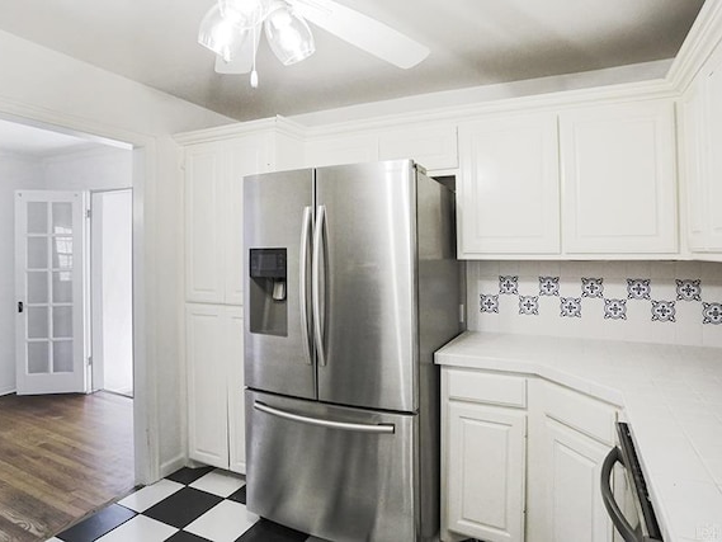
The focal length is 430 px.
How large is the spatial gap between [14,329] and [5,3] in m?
3.64

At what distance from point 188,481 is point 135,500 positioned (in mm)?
276

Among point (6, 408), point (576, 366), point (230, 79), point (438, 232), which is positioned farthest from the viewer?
point (6, 408)

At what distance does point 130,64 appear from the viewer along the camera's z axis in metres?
2.28

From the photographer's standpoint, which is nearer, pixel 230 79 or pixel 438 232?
pixel 438 232

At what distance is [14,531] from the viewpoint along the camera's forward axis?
2110 millimetres

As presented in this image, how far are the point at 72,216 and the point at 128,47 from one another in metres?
2.79

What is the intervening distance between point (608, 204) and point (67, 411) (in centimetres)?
432

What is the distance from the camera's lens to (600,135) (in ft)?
6.13

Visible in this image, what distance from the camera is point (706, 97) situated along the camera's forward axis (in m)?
1.43

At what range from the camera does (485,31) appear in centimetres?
189

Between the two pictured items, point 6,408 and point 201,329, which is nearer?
point 201,329

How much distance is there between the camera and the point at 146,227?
2.53 meters

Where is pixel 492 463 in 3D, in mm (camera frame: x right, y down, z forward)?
(555, 808, 1778)

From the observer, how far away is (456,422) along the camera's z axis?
185 centimetres

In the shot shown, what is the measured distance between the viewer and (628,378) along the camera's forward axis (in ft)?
4.87

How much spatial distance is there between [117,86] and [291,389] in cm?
190

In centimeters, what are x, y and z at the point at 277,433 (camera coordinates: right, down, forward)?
(-38, 74, 197)

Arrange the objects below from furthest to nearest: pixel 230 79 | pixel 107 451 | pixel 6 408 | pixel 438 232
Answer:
1. pixel 6 408
2. pixel 107 451
3. pixel 230 79
4. pixel 438 232

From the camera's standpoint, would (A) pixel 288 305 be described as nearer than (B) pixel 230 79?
Yes

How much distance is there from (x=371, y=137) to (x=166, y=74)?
1.17 meters

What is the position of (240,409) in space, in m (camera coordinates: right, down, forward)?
(-0.68, 0.78, 2.45)

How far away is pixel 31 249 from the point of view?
4.25m
